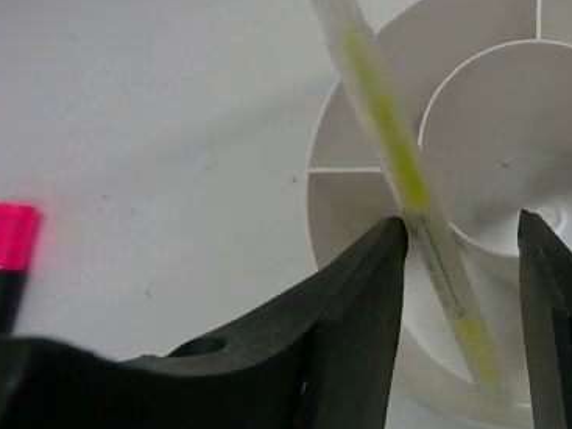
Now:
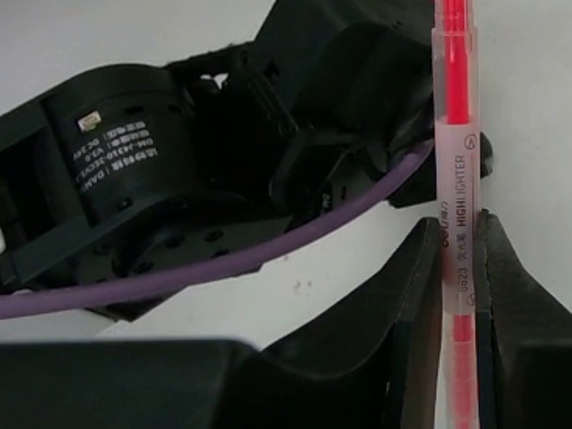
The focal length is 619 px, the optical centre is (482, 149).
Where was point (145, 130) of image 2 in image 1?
moved
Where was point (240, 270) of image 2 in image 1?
moved
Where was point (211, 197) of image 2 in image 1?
moved
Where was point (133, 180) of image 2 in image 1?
moved
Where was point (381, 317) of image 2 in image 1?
on the gripper
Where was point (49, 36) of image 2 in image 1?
out of view
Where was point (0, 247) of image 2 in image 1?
out of view
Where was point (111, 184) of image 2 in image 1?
moved
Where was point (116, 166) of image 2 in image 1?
moved
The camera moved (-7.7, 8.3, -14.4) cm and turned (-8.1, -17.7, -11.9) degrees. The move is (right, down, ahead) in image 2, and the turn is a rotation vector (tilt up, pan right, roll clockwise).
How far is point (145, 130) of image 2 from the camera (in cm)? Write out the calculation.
Match in image 1: it moved, so can't triangulate
Depth by eye ≈ 20.5 cm
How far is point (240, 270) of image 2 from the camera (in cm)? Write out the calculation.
Match in image 1: it moved, so can't triangulate
Depth by eye ≈ 21.9 cm
